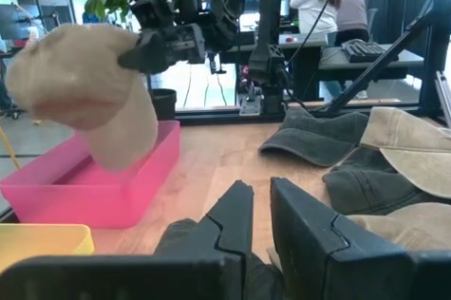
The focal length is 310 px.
Gripper needs clearance from the tan hat at x=441, y=158. Right or left?
left
Toward which side of the frame must the pink bin at x=61, y=191 be moved to get to the tan hat at x=441, y=158? Say left or right.
right
